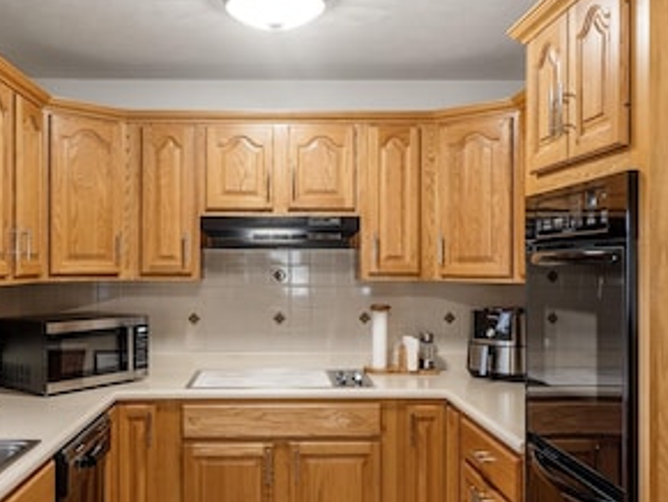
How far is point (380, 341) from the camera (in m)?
3.70
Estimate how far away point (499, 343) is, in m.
3.46
